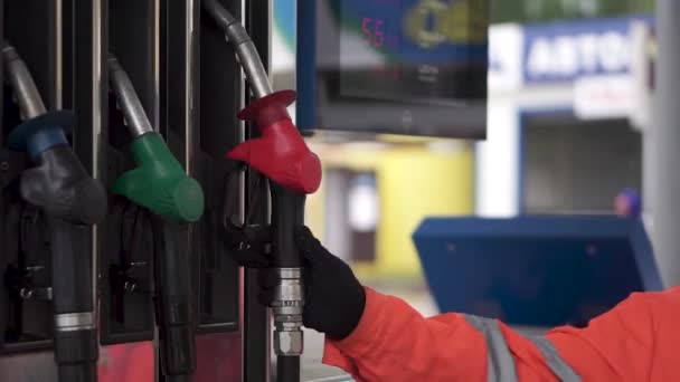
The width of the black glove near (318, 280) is 0.09 m.
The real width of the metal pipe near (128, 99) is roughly 0.02 m.
